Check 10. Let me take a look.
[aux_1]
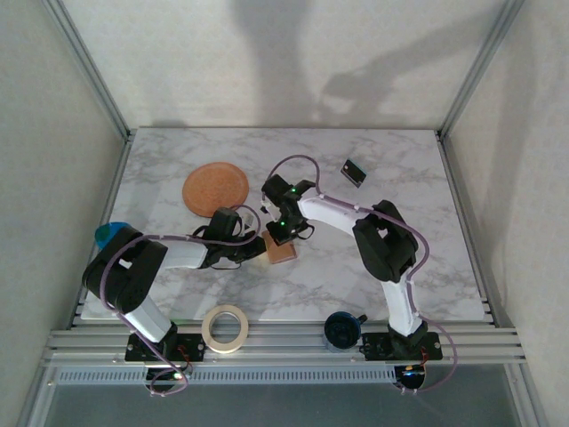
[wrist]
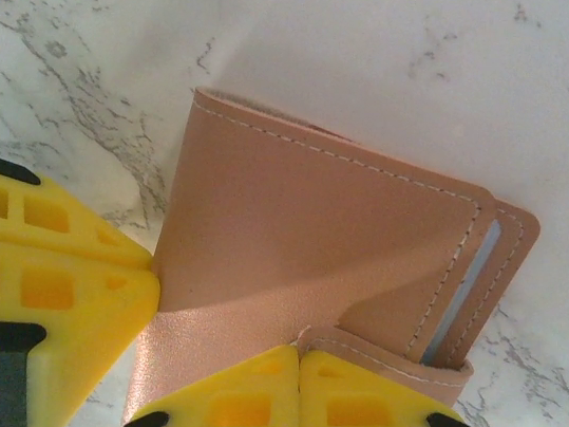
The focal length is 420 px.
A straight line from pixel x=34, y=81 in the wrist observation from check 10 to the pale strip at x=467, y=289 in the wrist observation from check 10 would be 12 centimeters long.
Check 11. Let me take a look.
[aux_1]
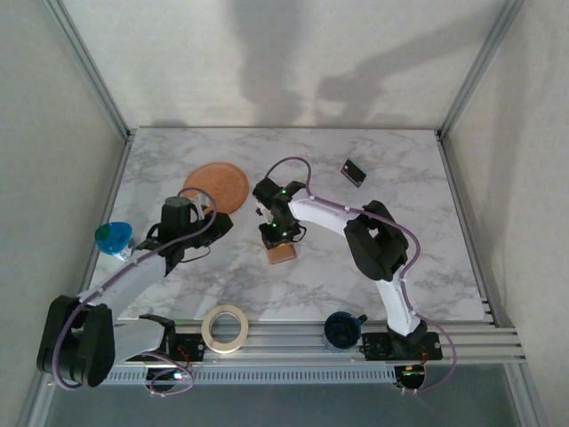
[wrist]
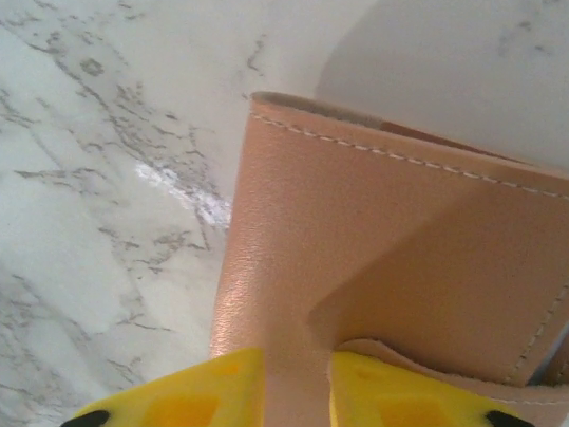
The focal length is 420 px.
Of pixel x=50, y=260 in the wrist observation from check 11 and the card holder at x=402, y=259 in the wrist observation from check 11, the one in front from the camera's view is the card holder at x=402, y=259 in the wrist observation from check 11.
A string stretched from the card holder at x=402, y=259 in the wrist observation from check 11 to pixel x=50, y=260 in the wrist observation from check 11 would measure 11 centimeters.
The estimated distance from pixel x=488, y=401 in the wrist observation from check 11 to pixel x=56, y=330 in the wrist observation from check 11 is 13 centimeters.
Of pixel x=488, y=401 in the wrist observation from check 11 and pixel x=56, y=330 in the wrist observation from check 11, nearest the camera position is pixel x=488, y=401 in the wrist observation from check 11.
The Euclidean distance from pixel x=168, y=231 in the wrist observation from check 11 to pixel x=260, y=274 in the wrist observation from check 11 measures 4 centimeters.
